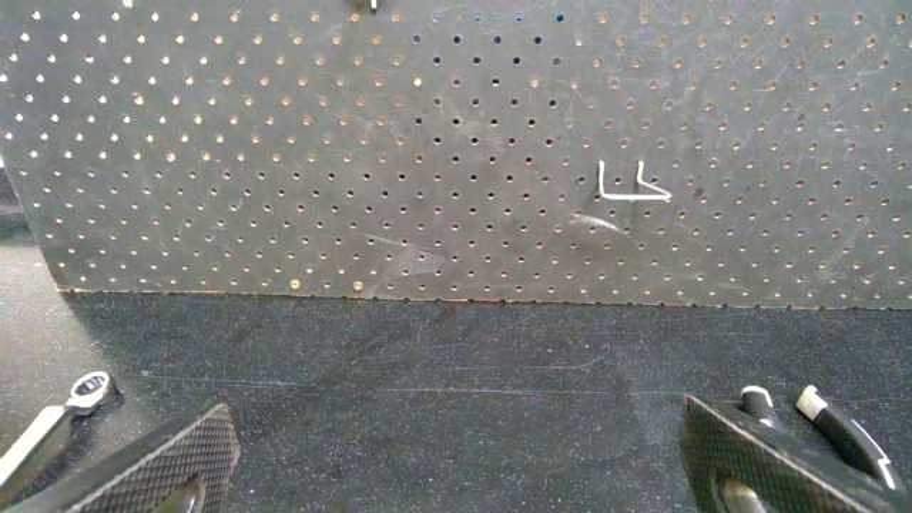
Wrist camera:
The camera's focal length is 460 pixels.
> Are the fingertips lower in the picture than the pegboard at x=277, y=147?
yes
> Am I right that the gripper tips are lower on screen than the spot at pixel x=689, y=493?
no
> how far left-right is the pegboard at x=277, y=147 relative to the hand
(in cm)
13.7 left
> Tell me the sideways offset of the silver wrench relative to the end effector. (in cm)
23.5 left
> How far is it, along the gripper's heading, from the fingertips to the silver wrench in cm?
13.8
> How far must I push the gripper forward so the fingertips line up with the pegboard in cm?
25.0
